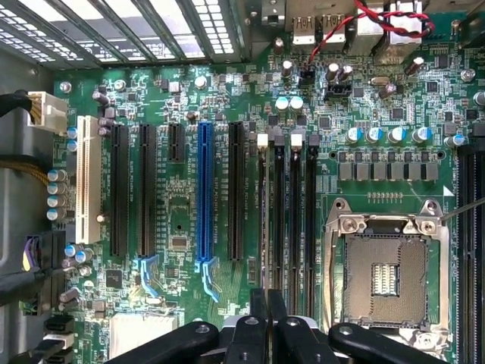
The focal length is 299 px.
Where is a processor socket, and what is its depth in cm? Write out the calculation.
Pixel: (383, 273)
Endpoints: (322, 268), (449, 270)
Size in the image = √((449 − 322)² + (270 − 268)²) = 127 px
Actual size ≈ 7.9 cm
Depth = focal length × actual size / size in the image = 299 × 7.9 / 127 = 18.6 cm
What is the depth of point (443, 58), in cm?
18.7
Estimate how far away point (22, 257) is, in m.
0.198
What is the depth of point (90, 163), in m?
0.200
